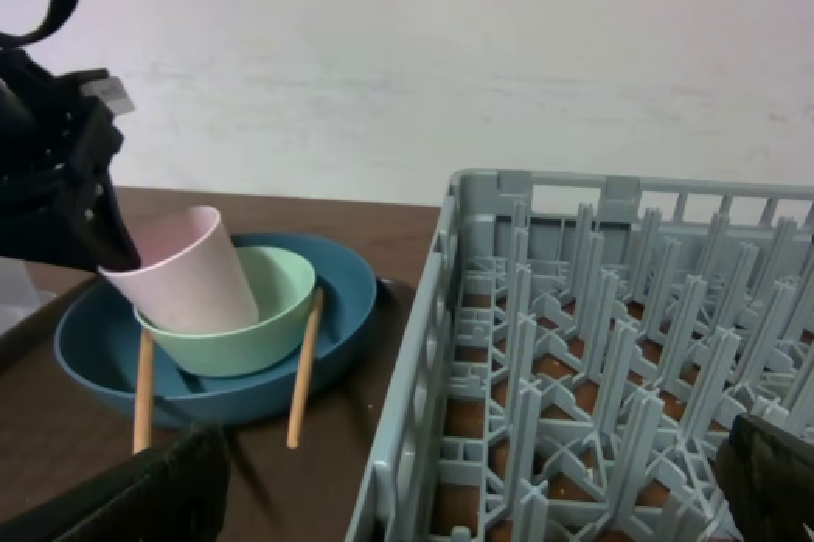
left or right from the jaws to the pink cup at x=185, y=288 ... left
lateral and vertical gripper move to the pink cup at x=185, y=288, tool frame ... left 6.8 inches, down 2.4 inches
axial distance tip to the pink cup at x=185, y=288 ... 7.9 inches
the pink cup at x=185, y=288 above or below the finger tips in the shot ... above
